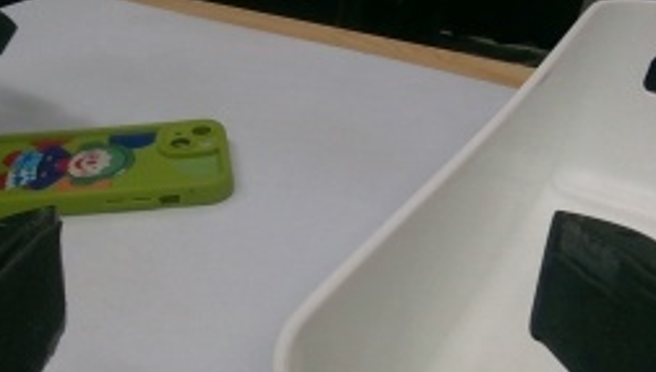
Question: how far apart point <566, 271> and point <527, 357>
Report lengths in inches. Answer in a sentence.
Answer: The estimated distance from point <527, 357> to point <566, 271> is 5.7in.

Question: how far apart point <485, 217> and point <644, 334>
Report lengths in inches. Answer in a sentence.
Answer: The estimated distance from point <644, 334> to point <485, 217> is 5.3in.

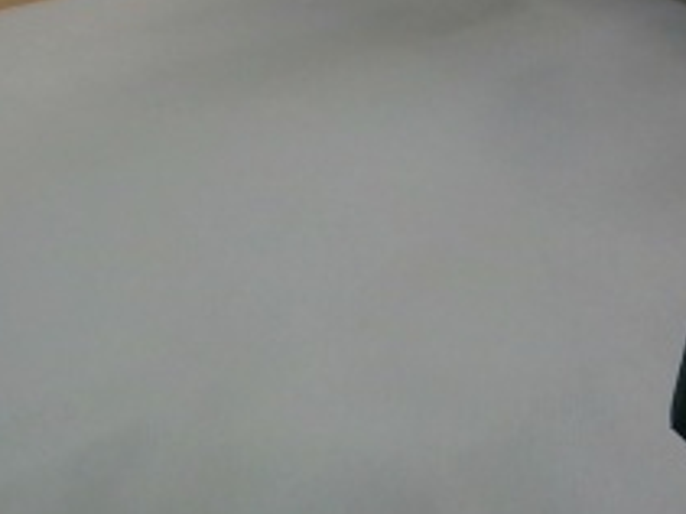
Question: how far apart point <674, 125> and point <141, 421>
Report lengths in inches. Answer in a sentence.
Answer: The estimated distance from point <141, 421> to point <674, 125> is 10.1in.

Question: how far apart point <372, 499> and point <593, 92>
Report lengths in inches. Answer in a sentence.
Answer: The estimated distance from point <593, 92> to point <372, 499> is 9.2in.

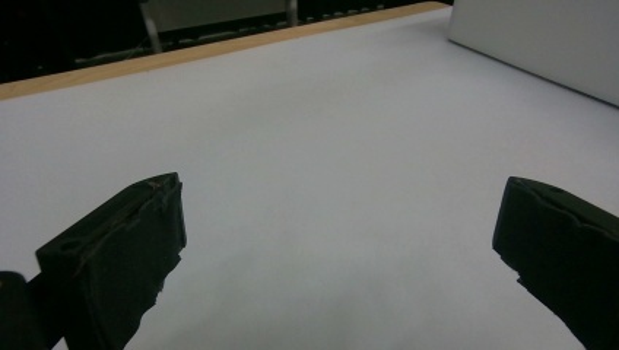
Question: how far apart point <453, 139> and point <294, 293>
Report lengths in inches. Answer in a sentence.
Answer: The estimated distance from point <294, 293> to point <453, 139> is 7.6in.

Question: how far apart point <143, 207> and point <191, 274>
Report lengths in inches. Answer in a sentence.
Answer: The estimated distance from point <191, 274> to point <143, 207> is 4.6in.

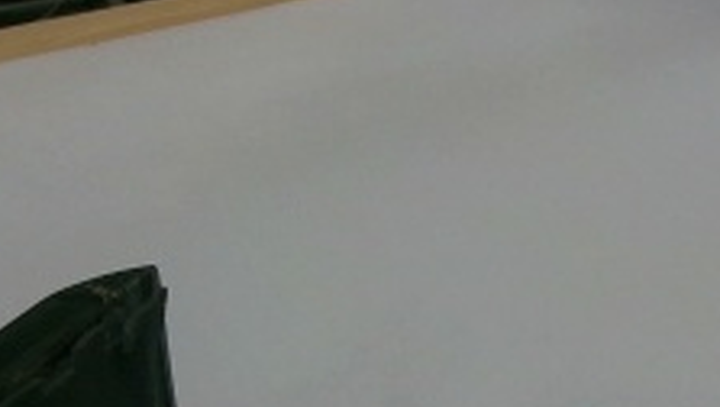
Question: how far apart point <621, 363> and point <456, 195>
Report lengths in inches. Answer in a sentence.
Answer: The estimated distance from point <456, 195> to point <621, 363> is 3.8in.

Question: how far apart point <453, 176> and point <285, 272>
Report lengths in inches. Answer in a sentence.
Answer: The estimated distance from point <285, 272> to point <453, 176> is 3.2in.

